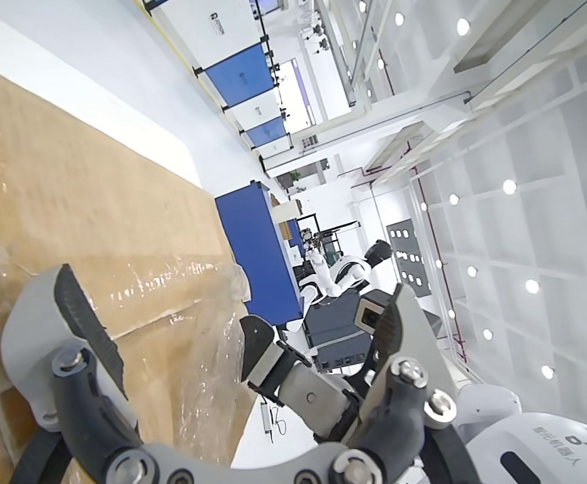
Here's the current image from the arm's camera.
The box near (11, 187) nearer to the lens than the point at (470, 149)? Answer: yes
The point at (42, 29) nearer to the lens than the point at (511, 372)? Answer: yes
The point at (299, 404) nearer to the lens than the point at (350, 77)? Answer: yes
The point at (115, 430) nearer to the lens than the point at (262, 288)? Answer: yes
